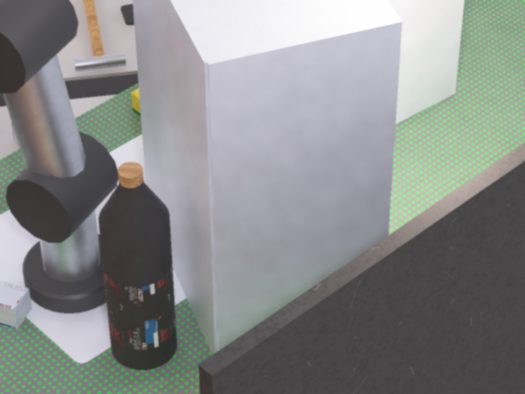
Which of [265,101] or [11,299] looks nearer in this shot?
[265,101]

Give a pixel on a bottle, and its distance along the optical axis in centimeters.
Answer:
(138, 272), 203.1 centimeters

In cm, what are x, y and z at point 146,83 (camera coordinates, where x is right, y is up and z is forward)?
(-15.3, 14.9, 216.4)

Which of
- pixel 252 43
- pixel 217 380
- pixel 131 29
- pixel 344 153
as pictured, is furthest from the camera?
pixel 131 29

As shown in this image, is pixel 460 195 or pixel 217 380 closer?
pixel 217 380

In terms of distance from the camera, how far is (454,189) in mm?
2409

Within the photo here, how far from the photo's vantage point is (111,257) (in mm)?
2025

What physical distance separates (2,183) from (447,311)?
0.82 m

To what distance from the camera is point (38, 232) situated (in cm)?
214.9

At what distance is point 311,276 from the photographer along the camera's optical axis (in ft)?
6.93

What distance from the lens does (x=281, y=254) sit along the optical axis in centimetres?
206.6

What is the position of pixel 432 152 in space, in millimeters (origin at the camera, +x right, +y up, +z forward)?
(255, 67, 2469)

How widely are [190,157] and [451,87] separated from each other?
671 mm

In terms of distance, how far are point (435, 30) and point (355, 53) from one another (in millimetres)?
579

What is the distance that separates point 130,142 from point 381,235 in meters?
0.54

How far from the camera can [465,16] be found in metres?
2.72

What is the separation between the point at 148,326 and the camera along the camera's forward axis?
6.883 feet

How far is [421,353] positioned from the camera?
1879 millimetres
